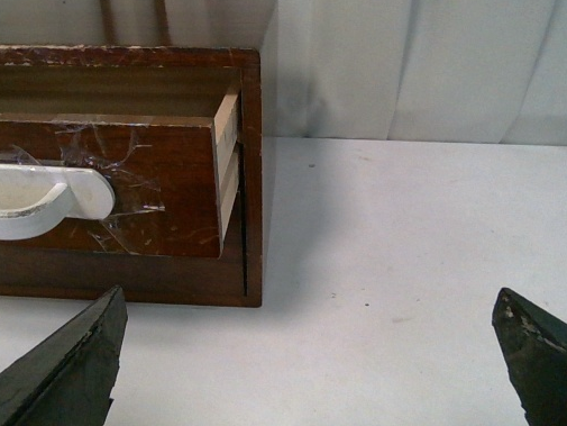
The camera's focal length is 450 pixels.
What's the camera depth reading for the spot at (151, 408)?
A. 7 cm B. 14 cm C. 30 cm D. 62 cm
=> C
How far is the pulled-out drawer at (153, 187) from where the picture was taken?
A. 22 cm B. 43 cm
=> A
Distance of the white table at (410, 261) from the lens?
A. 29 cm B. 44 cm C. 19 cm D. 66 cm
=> B
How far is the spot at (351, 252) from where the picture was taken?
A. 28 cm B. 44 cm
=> B
